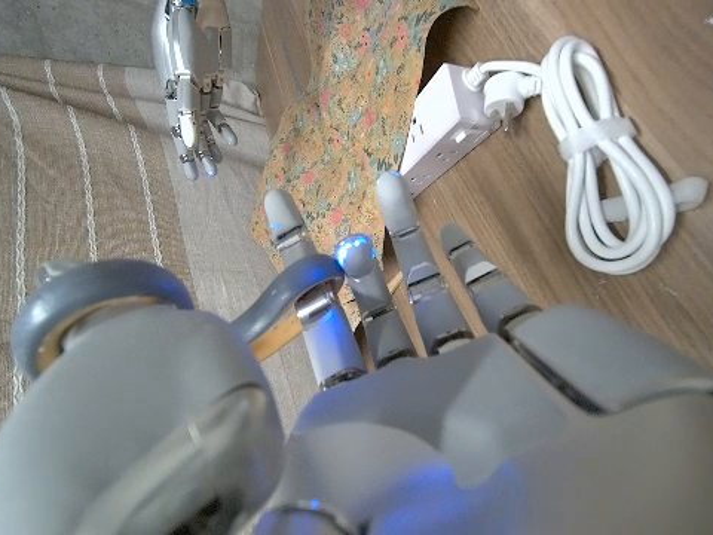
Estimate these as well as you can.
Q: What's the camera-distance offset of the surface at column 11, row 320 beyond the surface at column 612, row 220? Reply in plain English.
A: Close to 0.341 m.
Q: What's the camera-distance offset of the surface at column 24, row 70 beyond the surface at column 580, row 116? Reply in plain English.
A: Close to 0.612 m.
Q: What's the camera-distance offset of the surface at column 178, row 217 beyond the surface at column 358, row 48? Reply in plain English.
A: Close to 0.330 m.
